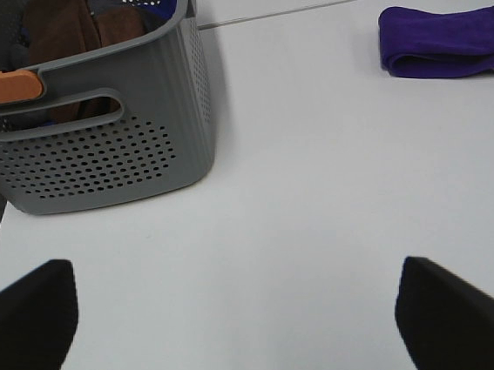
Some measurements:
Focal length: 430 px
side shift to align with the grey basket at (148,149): 8cm to the left.
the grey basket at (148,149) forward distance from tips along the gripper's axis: 29cm.
